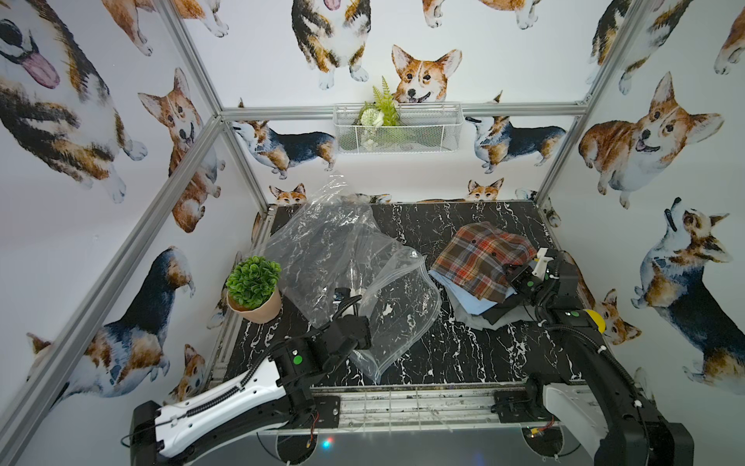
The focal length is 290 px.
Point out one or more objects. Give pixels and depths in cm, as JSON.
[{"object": "aluminium frame post", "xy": [625, 28], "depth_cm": 78.5}, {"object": "artificial fern with white flower", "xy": [383, 112], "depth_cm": 83.3}, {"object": "green plant in beige pot", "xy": [253, 294], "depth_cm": 82.5}]
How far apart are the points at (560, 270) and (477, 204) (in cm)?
64.4
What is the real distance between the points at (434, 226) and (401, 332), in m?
0.453
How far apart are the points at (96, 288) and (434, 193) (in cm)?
106.2
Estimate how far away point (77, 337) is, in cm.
47.2
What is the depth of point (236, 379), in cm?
49.0
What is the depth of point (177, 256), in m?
0.747
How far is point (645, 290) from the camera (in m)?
0.776
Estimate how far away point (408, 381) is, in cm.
80.4
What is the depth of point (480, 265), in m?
0.868
